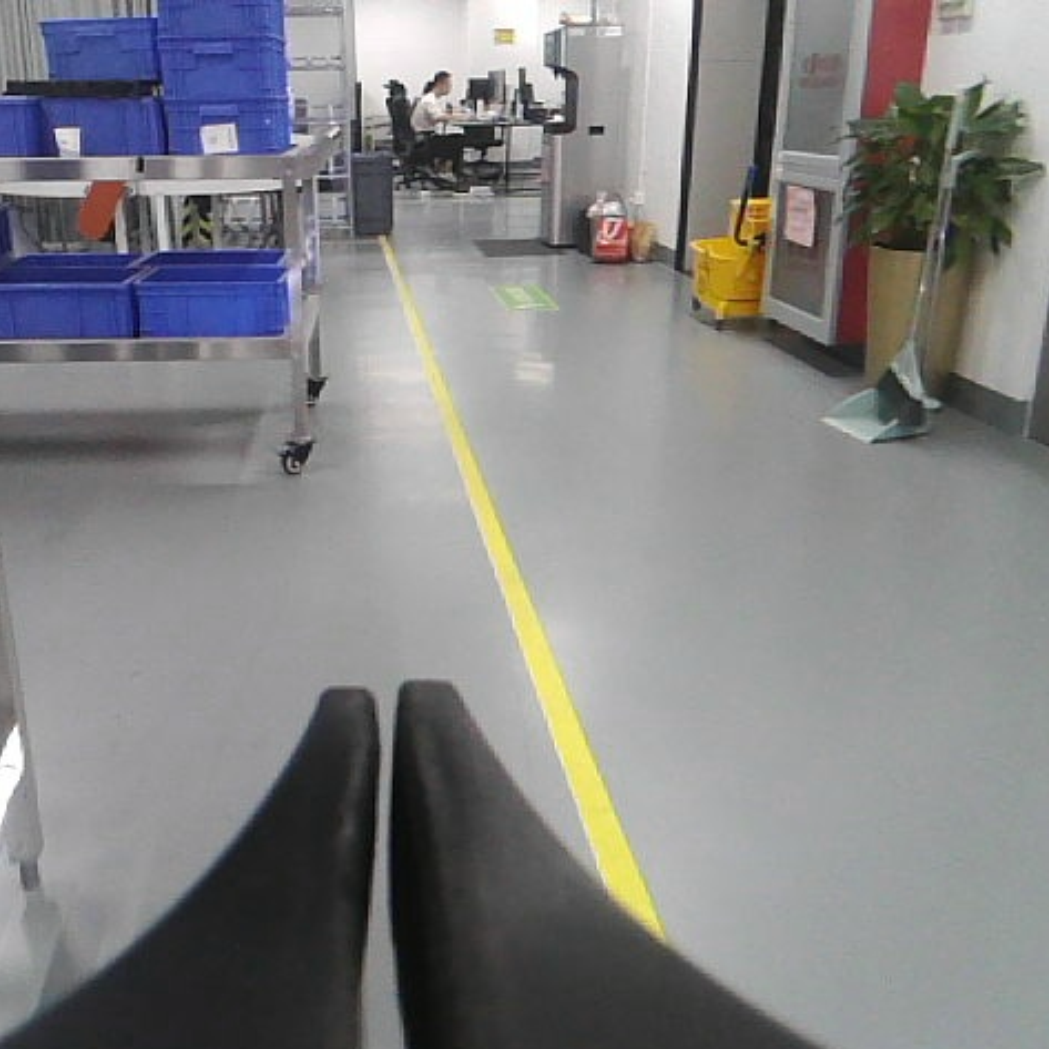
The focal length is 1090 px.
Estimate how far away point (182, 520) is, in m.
2.73
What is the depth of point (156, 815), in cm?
163.8
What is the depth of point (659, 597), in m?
2.33
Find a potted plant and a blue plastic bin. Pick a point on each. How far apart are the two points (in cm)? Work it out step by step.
Potted plant: at (892, 178), depth ≈ 343.4 cm
Blue plastic bin: at (89, 49), depth ≈ 294.6 cm
Difference in the image plane ≈ 237.1 cm
Depth difference = 343.4 − 294.6 = 48.8 cm
Total distance = √(difference in the image plane² + depth difference²) = √(237.1² + 48.8²) = 242.1 cm
